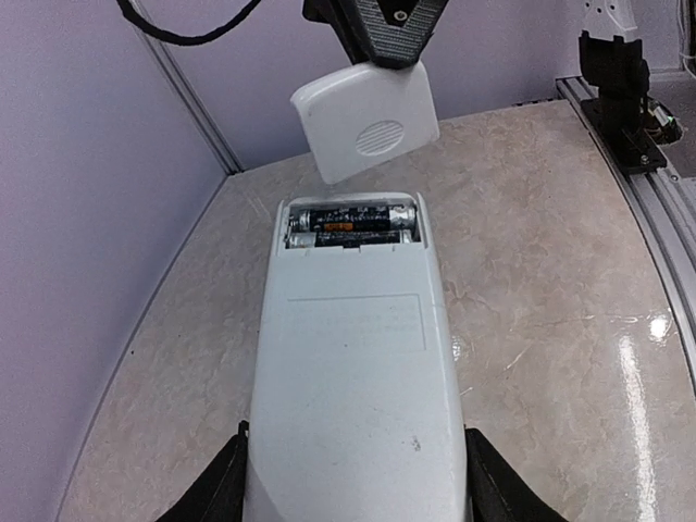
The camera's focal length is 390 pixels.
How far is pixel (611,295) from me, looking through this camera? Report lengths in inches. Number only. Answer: 11.8
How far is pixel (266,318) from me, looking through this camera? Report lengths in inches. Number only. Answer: 4.2
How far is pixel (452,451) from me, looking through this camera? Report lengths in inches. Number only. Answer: 3.1
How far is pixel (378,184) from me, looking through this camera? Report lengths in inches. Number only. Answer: 22.1
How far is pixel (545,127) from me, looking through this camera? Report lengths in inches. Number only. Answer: 20.1
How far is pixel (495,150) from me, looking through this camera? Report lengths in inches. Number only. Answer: 20.2
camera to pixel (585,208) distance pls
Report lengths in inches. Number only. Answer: 14.9
